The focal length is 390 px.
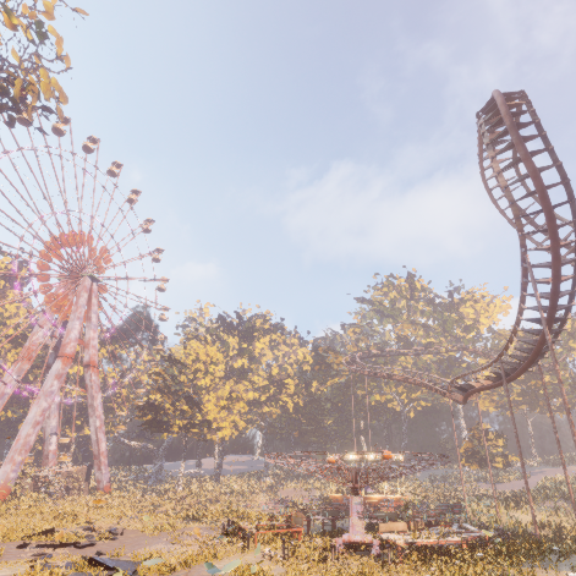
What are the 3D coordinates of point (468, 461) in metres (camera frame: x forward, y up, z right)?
(44.54, -20.26, 20.90)

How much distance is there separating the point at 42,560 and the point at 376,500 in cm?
2908

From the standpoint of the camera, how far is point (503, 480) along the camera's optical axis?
50.0m

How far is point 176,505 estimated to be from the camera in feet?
134

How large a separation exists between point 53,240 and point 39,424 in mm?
23628

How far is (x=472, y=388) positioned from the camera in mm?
27470

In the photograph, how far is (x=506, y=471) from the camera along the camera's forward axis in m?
59.1

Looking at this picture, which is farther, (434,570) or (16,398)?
(16,398)

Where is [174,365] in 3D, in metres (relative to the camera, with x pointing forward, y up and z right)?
(48.66, -9.90, -14.34)

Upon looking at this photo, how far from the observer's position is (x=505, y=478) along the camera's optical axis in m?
50.1

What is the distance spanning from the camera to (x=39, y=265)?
48.0 m

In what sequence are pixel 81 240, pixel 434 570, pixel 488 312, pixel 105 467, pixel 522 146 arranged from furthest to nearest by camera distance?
pixel 488 312 → pixel 81 240 → pixel 105 467 → pixel 522 146 → pixel 434 570

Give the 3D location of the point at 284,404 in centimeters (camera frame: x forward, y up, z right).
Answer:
(6737, -2055, -68)

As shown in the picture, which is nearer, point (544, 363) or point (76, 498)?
point (76, 498)

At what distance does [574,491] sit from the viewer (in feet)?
106

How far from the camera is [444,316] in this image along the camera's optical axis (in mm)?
72091

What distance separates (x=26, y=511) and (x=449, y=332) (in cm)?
6561

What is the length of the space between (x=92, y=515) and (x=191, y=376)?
76.1ft

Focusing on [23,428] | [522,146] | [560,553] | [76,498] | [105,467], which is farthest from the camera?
[105,467]

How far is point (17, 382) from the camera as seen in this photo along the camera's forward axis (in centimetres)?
4096

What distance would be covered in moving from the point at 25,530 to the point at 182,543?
10608 mm

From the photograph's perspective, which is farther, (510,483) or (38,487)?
(510,483)

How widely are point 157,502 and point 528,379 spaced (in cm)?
5293
